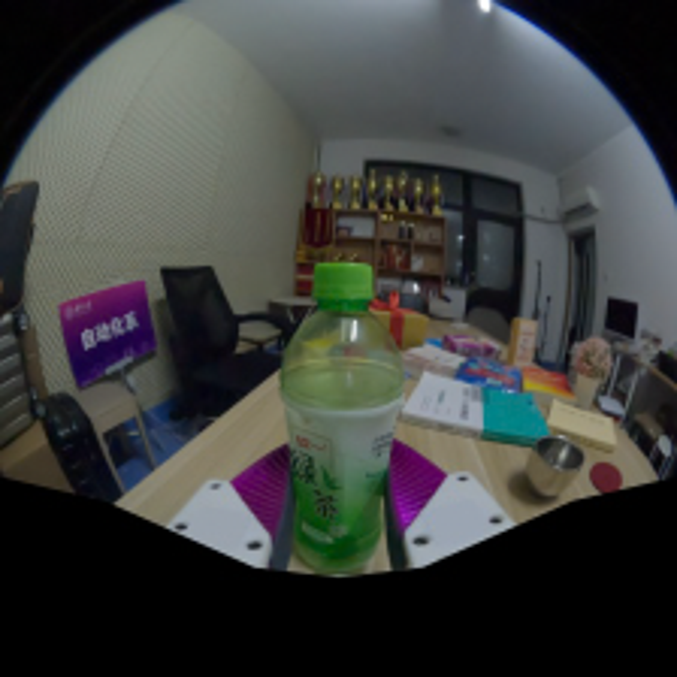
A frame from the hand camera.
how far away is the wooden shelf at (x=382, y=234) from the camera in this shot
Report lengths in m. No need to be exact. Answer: 3.0 m.
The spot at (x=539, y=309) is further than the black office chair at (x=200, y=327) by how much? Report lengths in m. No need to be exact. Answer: 1.6 m.
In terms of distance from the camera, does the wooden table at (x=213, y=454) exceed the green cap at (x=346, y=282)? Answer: Yes.
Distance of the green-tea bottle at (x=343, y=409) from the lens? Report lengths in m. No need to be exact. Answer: 0.1 m.
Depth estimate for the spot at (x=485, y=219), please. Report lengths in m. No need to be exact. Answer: 2.8 m.
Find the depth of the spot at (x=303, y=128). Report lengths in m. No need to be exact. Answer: 2.5 m.
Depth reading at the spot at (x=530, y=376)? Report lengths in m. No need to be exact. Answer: 0.6 m.
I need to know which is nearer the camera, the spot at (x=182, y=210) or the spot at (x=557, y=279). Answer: The spot at (x=182, y=210).
